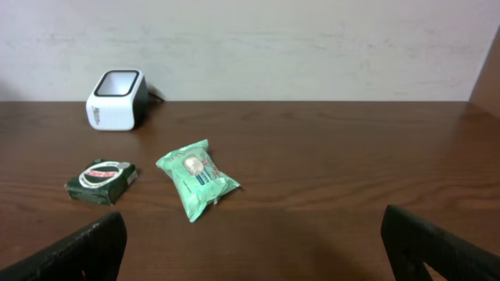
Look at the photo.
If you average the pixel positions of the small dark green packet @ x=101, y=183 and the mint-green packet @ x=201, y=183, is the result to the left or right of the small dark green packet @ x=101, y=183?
Right.
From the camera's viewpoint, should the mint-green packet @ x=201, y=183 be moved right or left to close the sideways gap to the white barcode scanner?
Left.
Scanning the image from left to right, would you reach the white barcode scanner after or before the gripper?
Before.
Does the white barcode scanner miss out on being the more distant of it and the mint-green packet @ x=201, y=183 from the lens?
No.
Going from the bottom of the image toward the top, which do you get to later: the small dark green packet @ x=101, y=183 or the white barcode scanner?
The white barcode scanner.
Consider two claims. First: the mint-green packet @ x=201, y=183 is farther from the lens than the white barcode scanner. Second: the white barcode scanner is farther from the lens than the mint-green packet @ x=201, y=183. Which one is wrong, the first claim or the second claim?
The first claim.
